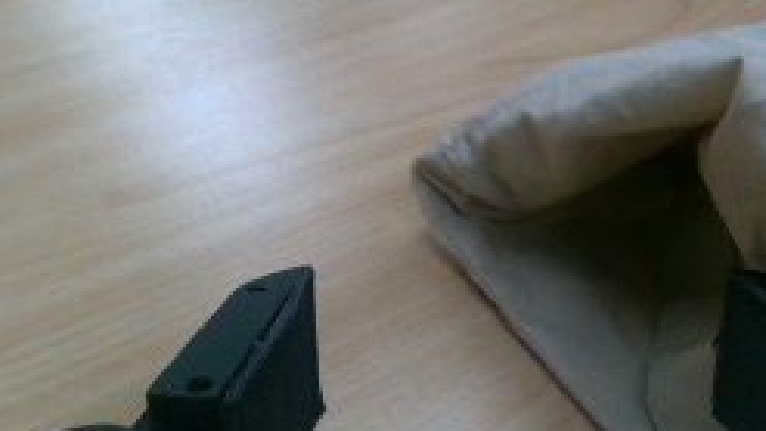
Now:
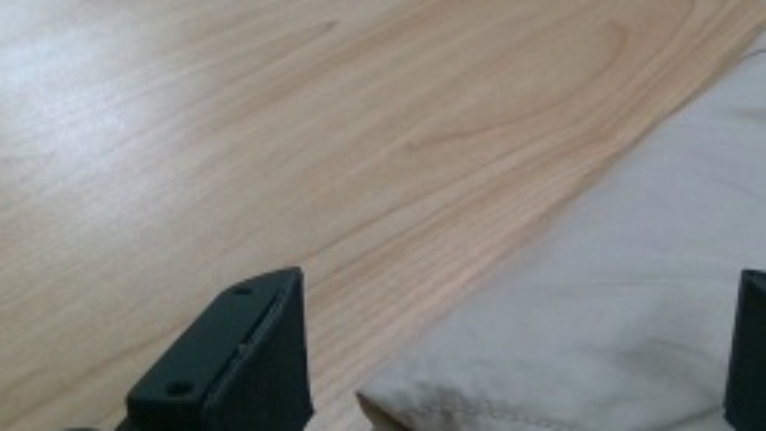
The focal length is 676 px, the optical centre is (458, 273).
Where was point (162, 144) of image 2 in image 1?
[293, 41]
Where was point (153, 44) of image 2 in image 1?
out of view
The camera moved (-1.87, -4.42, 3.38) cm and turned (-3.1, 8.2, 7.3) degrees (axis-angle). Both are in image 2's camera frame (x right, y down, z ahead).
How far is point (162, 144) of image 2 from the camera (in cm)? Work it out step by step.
Match in image 1: (293, 41)
Lens distortion: small
With the camera's turn undone = (293, 41) rotated by (3.1, -8.2, -7.3) degrees = (148, 17)
Disparity in y = 17 - 144 = -127 px
Pixels from centre = 17 - 273 = -256 px
Depth = (focal length · move down - pixels from centre · move ahead) / disparity = (676 · (-4.42) - (-256) · 3.38) / (-127) = (-2987.92 - (-865.28)) / (-127) = -2122.64 / (-127) = 16.7 cm
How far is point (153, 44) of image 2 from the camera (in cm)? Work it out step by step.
Match in image 1: out of view, so can't triangulate
Depth by eye ≈ 19.3 cm
